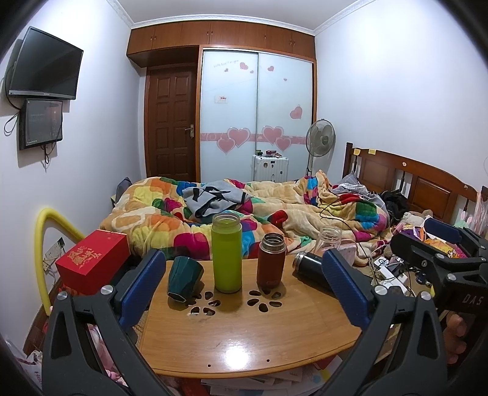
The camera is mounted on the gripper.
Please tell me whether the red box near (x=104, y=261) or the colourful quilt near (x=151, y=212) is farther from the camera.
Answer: The colourful quilt
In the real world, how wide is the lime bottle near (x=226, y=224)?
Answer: 5.9 cm
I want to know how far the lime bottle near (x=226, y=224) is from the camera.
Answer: 34.7 cm
